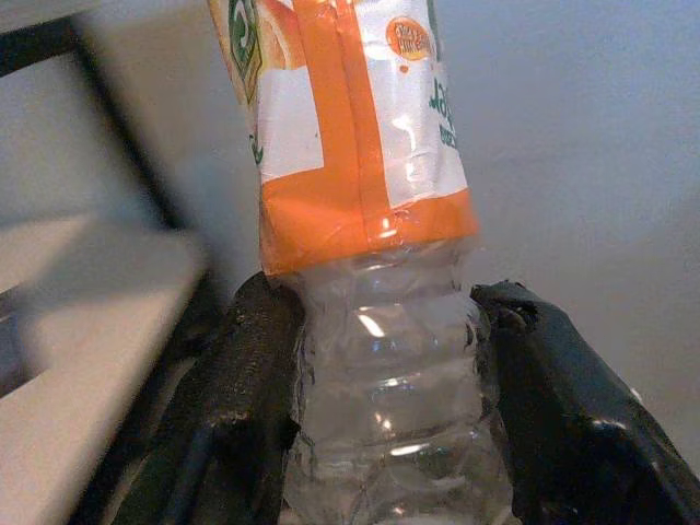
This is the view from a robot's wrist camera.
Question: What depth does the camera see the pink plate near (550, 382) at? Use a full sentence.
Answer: I don't see a pink plate.

Question: Point to the orange label, then give the depth in mm.
Answer: (361, 165), 74 mm

